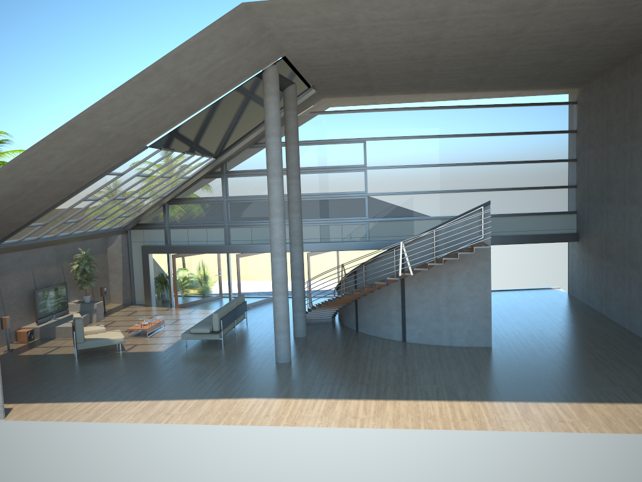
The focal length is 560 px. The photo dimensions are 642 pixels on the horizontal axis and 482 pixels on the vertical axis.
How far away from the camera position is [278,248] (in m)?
13.0

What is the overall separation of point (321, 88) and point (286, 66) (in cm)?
378

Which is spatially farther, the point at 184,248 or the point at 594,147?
the point at 184,248

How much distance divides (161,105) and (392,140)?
30.8 ft

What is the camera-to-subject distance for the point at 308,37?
11.3 meters

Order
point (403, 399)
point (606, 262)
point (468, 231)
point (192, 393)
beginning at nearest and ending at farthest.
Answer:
point (403, 399) < point (192, 393) < point (468, 231) < point (606, 262)

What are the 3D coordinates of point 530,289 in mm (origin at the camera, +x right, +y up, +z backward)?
(7970, -1852, -21194)

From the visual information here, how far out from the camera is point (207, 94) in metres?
12.2

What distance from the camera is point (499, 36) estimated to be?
11.7 metres

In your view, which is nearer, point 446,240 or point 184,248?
point 446,240

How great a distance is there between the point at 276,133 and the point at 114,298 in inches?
479

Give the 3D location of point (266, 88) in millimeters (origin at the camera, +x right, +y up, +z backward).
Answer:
(-1236, 3481, -12676)

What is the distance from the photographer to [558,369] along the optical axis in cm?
1201

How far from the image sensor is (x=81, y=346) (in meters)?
14.2

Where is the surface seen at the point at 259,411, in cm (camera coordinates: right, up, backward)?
(-115, -316, -1032)

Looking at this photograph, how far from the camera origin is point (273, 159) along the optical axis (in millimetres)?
12793

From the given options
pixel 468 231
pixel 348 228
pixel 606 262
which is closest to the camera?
pixel 468 231

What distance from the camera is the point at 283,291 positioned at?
1309 cm

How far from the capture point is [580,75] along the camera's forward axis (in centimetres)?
1636

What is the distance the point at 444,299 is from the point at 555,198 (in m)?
7.78

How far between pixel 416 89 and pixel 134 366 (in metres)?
11.6

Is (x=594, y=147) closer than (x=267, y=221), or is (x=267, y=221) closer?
(x=594, y=147)

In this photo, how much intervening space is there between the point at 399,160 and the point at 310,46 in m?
7.63
